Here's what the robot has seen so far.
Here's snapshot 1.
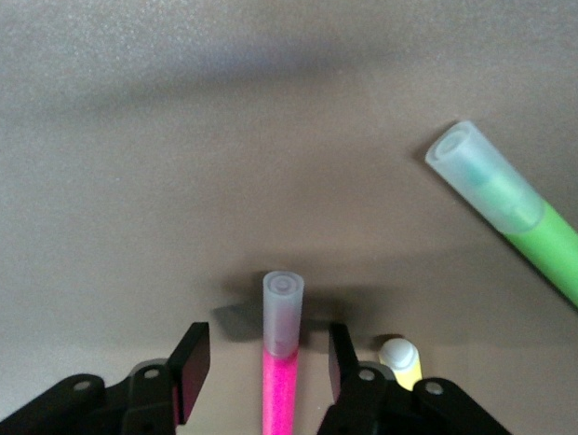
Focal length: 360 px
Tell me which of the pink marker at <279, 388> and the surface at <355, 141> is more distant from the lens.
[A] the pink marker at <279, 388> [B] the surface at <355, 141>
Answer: A
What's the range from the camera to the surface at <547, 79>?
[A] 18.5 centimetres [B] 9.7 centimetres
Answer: B
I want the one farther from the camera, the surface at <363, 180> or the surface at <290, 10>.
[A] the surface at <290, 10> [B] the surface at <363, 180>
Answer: B
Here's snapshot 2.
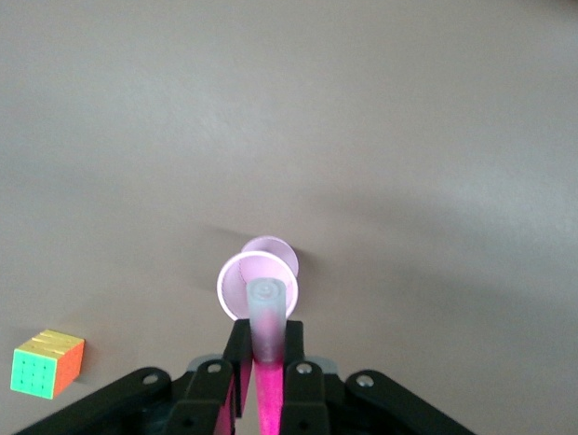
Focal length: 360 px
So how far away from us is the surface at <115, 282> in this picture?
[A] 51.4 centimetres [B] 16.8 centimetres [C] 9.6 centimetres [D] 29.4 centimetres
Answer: A
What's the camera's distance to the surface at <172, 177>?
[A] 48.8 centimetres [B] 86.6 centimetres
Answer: A
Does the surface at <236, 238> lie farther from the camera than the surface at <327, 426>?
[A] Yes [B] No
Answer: A
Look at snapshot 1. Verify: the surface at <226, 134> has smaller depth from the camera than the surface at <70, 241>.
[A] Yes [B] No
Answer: A
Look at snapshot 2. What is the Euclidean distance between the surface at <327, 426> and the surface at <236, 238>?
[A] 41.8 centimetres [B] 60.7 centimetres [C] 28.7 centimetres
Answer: A
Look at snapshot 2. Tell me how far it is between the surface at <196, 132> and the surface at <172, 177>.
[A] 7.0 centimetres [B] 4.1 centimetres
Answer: A
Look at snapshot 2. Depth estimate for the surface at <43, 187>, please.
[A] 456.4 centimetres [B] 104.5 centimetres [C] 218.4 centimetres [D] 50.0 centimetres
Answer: D
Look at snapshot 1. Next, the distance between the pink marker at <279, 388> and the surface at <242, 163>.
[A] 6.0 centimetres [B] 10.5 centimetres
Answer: B
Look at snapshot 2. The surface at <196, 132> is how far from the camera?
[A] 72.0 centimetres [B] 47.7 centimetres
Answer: B
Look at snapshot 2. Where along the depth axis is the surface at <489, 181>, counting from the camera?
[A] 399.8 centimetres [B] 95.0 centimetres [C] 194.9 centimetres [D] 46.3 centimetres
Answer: D
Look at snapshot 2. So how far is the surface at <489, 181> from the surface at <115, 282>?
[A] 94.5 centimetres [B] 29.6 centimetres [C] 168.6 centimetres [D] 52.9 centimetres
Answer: D
